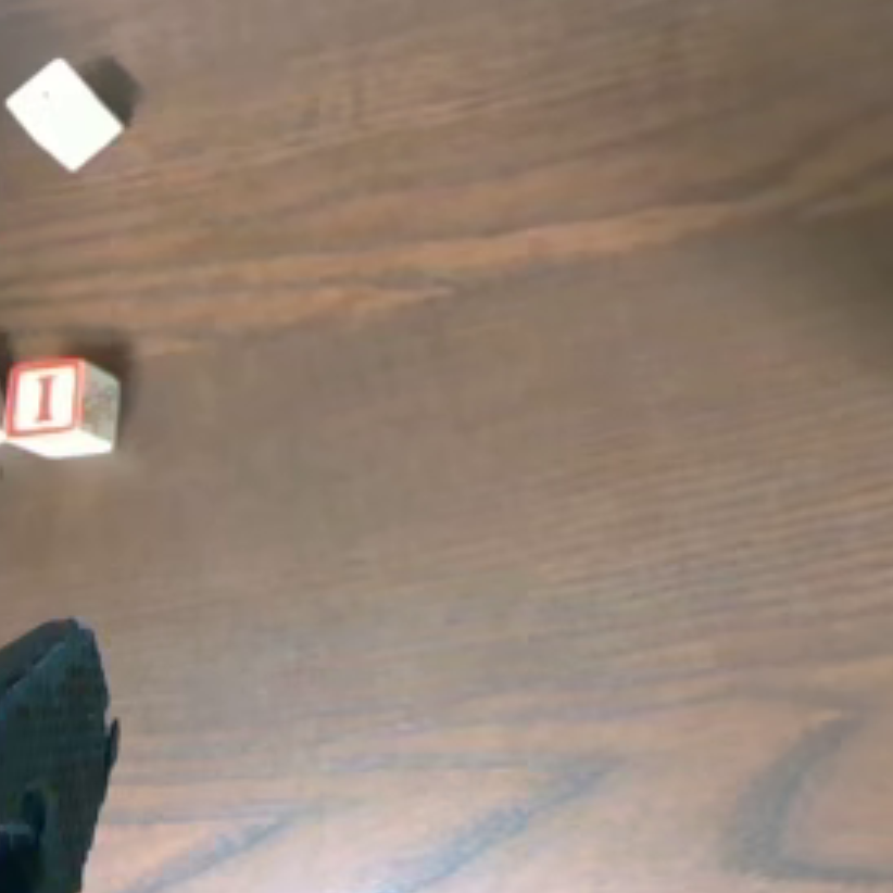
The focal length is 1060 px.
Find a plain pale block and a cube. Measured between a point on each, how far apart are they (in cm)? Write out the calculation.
Plain pale block: pixel (53, 105), depth ≈ 45.1 cm
Cube: pixel (60, 392), depth ≈ 40.1 cm
Gap in the image plane ≈ 12.1 cm
Depth gap = 45.1 - 40.1 = 5.0 cm
Distance = √(gap in the image plane² + depth gap²) = √(12.1² + 5.0²) = 13.1 cm
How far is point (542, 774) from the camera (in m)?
0.358
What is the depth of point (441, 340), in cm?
41.9
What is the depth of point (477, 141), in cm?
44.7
